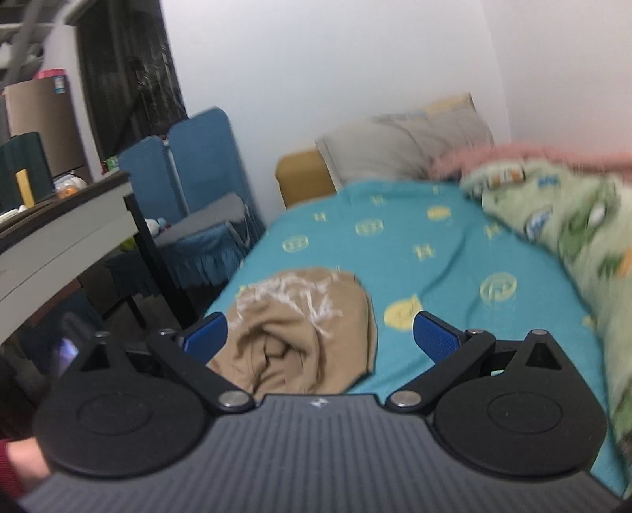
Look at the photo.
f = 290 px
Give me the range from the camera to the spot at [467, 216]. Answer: Roughly 68.9 cm from the viewpoint.
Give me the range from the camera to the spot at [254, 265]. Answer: Roughly 75.1 cm from the viewpoint.
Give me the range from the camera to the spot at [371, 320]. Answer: Roughly 42.3 cm from the viewpoint.
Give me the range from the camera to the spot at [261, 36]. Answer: Roughly 108.4 cm from the viewpoint.
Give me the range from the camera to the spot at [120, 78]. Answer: Roughly 130.3 cm from the viewpoint.
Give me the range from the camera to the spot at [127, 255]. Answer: Roughly 113.3 cm from the viewpoint.
